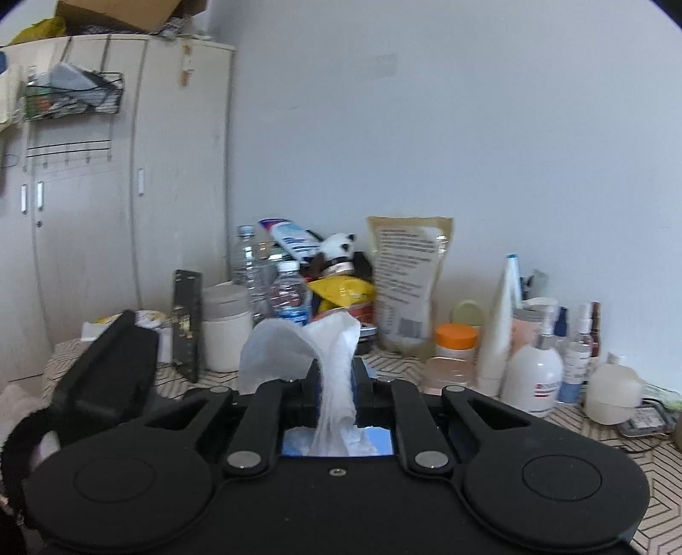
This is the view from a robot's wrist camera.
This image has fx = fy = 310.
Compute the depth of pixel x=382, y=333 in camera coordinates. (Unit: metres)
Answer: About 0.536 metres from the camera.
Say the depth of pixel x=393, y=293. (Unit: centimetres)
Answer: I'd estimate 51.7 centimetres.
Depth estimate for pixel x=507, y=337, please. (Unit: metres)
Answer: I'd say 0.361 metres.
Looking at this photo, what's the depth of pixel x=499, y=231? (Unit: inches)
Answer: Roughly 19.3 inches.
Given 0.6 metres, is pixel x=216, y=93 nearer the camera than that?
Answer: No.
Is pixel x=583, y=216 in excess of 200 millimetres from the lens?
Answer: Yes.
